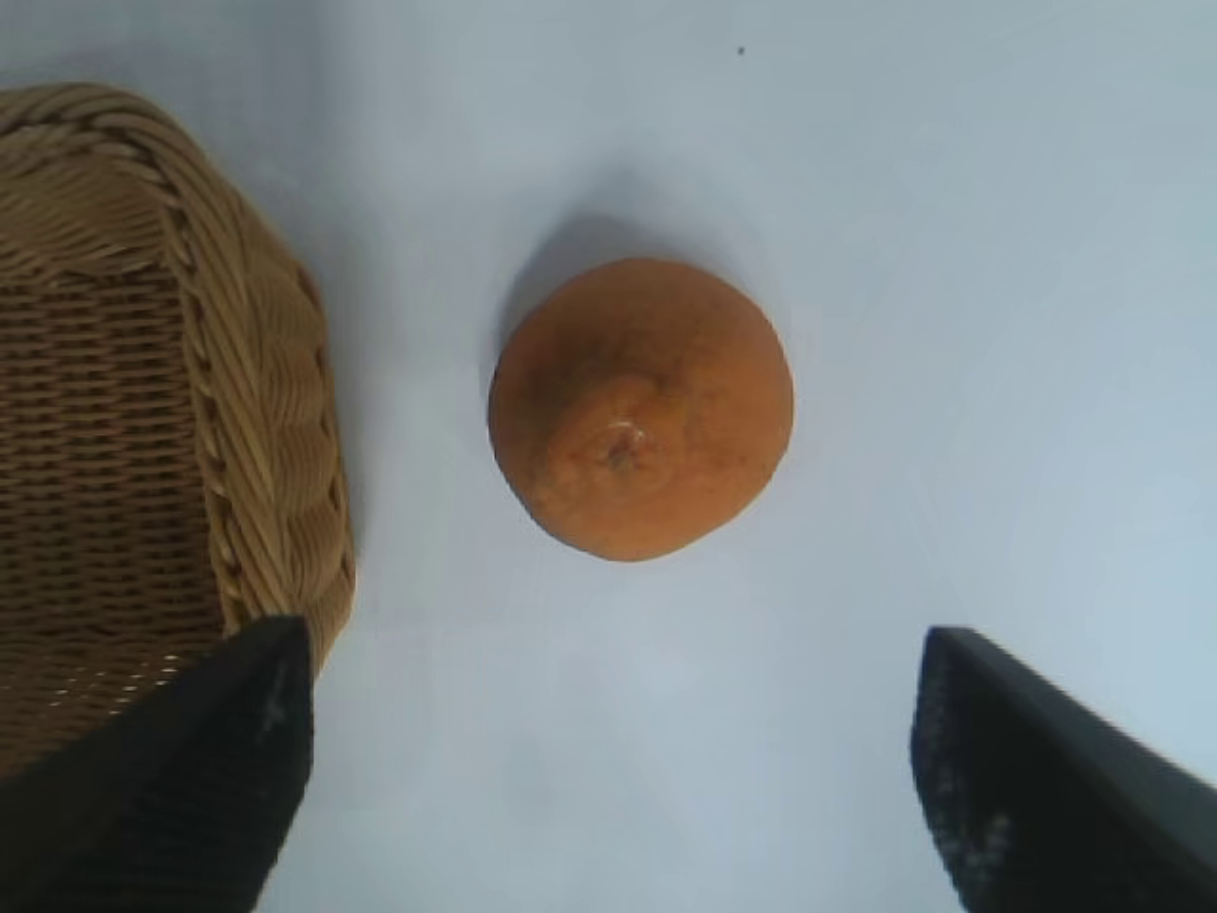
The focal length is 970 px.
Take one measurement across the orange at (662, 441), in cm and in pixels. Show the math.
Physical size ≈ 8.0 cm
Edges: (567, 283), (715, 529)
Size in the image = sqrt((715 - 567)^2 + (529 - 283)^2) = 287 px
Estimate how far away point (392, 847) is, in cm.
33.1
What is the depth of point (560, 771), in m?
0.317
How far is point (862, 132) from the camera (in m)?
0.276
